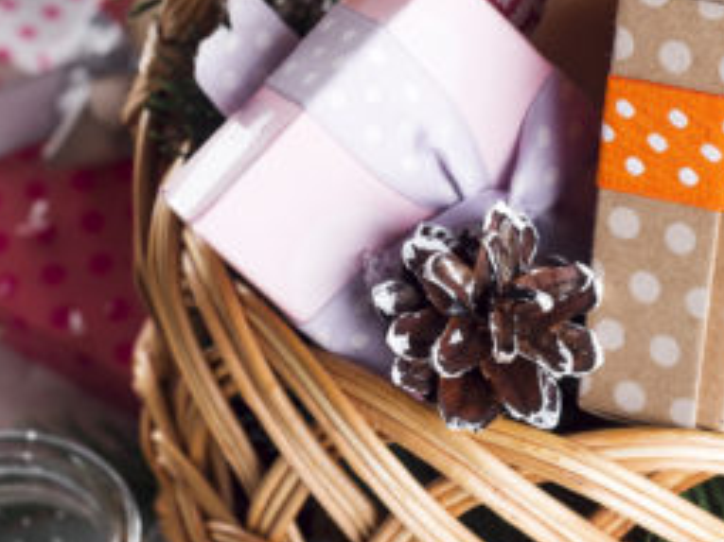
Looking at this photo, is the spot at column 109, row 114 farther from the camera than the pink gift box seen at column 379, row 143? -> yes
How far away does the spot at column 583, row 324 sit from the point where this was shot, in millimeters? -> 620
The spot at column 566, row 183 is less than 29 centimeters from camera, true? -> no
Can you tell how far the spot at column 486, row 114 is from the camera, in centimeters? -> 65.1
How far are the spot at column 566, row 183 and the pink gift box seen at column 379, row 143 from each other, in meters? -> 0.058
